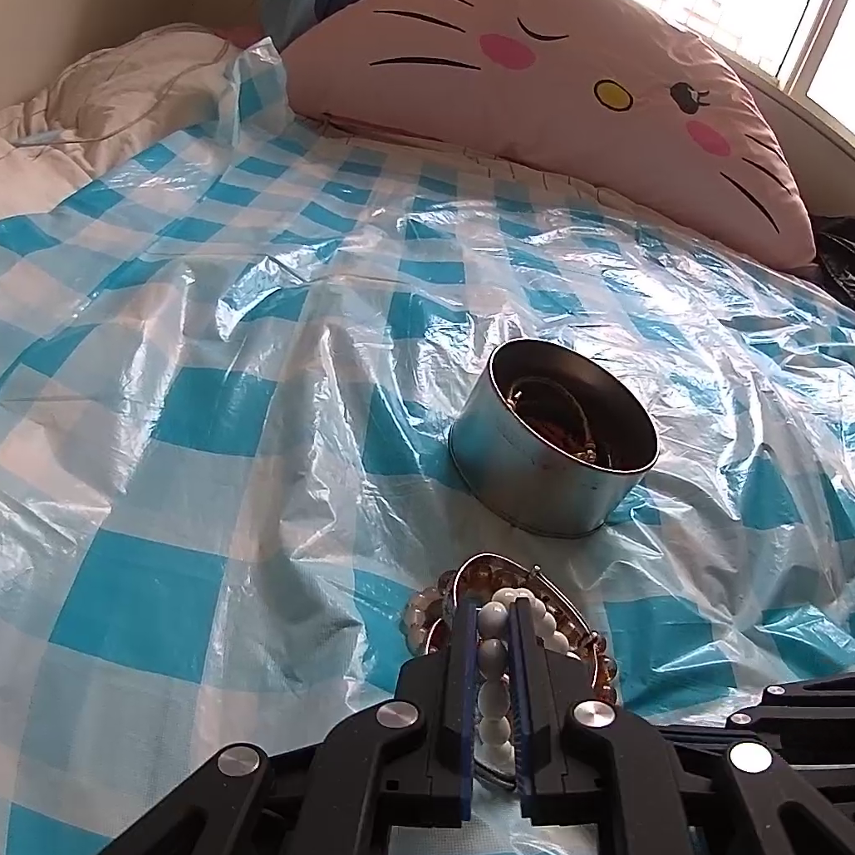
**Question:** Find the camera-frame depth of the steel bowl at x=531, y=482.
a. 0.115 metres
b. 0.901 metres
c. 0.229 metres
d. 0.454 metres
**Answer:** c

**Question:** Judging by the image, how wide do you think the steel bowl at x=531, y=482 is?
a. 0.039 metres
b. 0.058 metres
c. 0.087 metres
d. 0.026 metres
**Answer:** c

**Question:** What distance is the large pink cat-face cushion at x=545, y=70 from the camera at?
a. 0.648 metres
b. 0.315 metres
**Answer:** a

